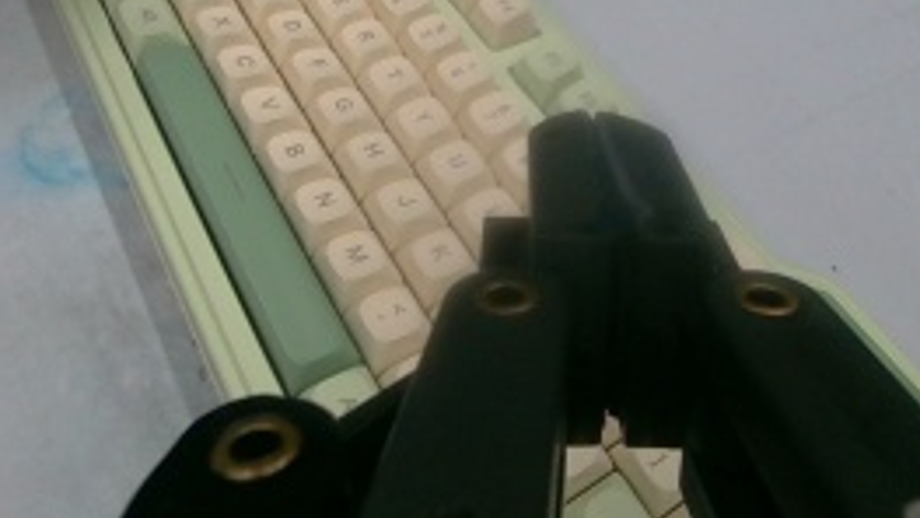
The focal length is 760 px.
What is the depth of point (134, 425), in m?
0.18
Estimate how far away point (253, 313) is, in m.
0.18
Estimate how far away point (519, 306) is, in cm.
7.4
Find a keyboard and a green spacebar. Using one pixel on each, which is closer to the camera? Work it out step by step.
Keyboard: pixel (327, 61), depth ≈ 23.2 cm
Green spacebar: pixel (299, 323), depth ≈ 17.9 cm
Compare the depths: 17.9 < 23.2
Closer: green spacebar
